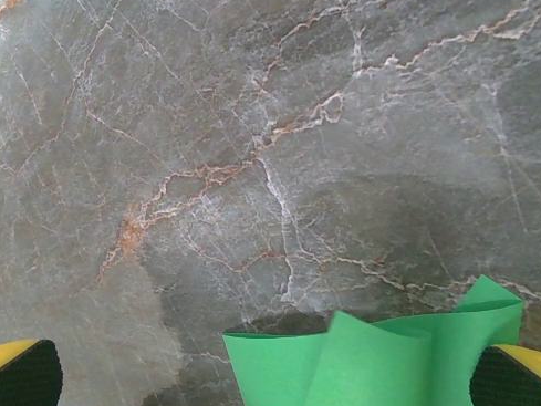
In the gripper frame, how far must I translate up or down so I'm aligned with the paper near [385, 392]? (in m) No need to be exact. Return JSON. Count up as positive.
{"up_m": -0.01}
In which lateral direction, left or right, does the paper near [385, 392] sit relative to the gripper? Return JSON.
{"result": "right"}
